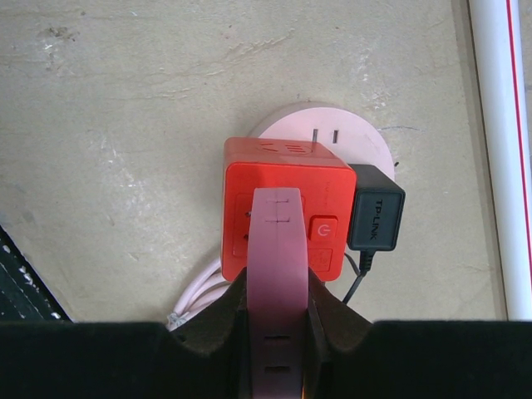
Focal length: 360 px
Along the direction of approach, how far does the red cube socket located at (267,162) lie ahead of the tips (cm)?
3.8 centimeters along the approach axis.

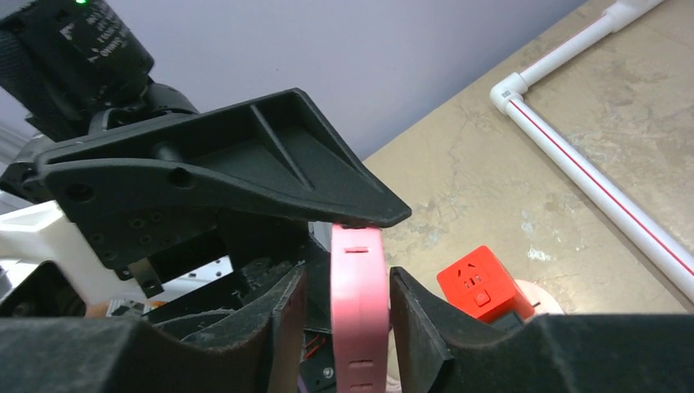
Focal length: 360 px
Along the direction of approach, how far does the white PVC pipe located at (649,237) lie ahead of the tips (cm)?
11.2 centimeters along the approach axis.

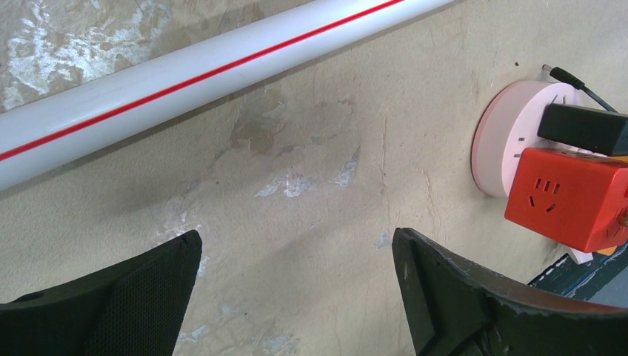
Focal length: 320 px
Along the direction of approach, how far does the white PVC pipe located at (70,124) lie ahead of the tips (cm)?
1.5 centimeters along the approach axis.

